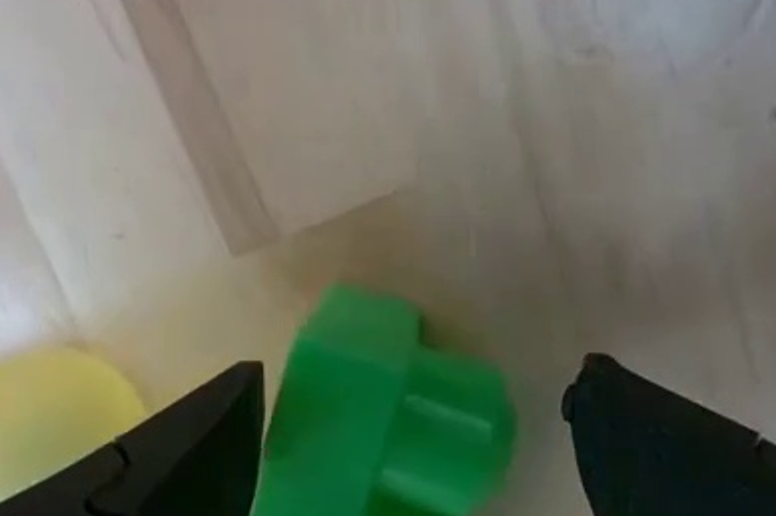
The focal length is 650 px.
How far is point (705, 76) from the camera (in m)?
0.102
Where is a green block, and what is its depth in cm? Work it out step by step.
Pixel: (388, 445)
Endpoints: (263, 449), (485, 501)
Apparent size = √((485 - 263)² + (501 - 449)²) = 228 px
Physical size ≈ 3.7 cm
Distance = focal length · physical size / apparent size = 650 · 3.7 / 228 = 10.5 cm
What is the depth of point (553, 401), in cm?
12.0
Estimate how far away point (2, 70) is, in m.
0.137
